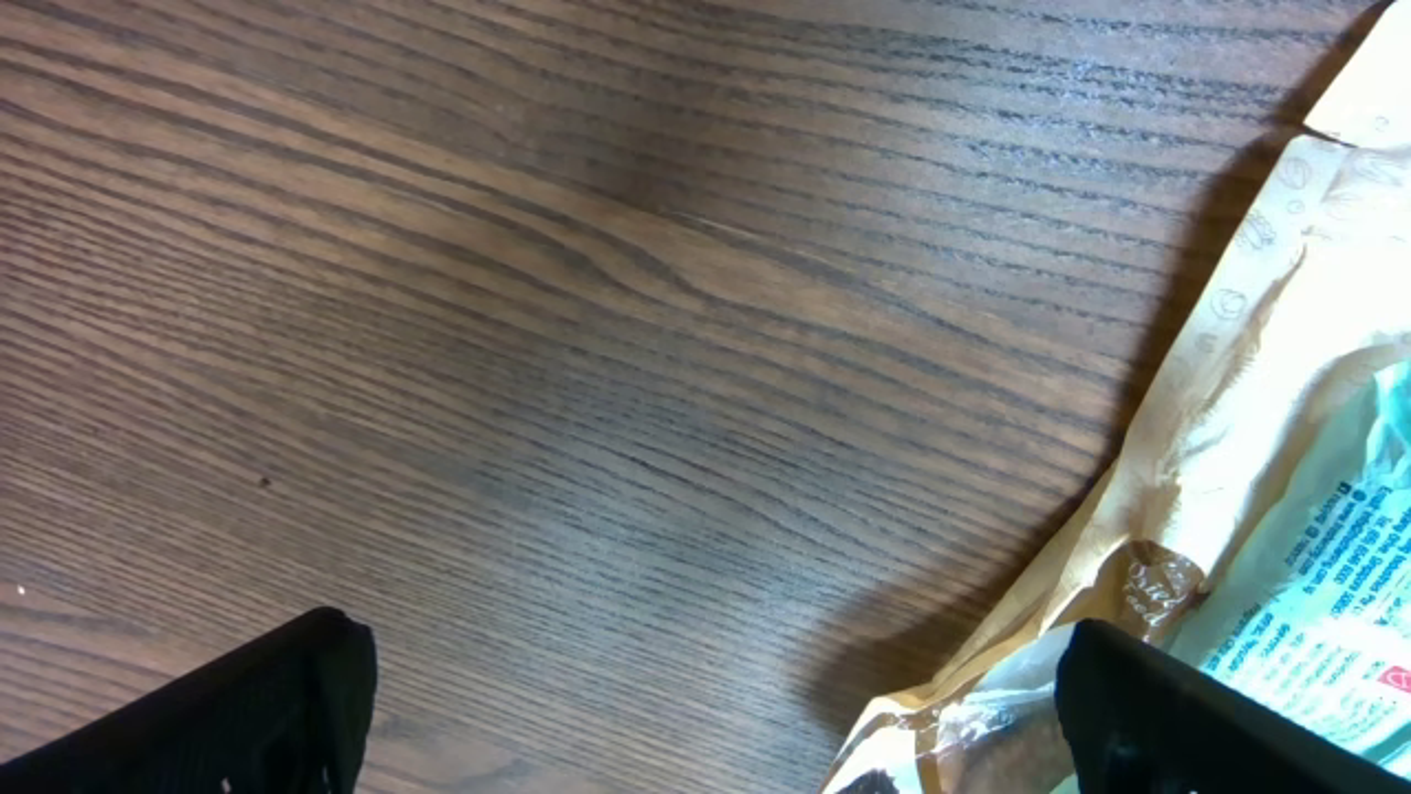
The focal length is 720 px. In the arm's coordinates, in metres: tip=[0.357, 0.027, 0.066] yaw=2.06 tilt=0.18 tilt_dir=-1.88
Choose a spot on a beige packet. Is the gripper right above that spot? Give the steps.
Beige packet: pixel (1301, 318)
Spot straight below the gripper: (745, 444)
Error right in the picture ≈ 0.099 m
Error up in the picture ≈ 0.038 m
Picture right, in the arm's axes = (cos(yaw), sin(yaw)) = (cos(2.06), sin(2.06)) = (-0.470, 0.883)
Picture up, in the arm's axes = (-sin(yaw), cos(yaw)) = (-0.883, -0.470)
Move = error right · picture right + error up · picture up = 0.099 · (-0.470, 0.883) + 0.038 · (-0.883, -0.470) = (-0.080, 0.070) m
New position = tip + move = (0.357, 0.027) + (-0.080, 0.070) = (0.277, 0.097) m
Length of the move = √((-0.080)² + 0.070²) = 0.106 m
Lined up (within 0.02 m)? 0.106 ≥ 0.02, so no
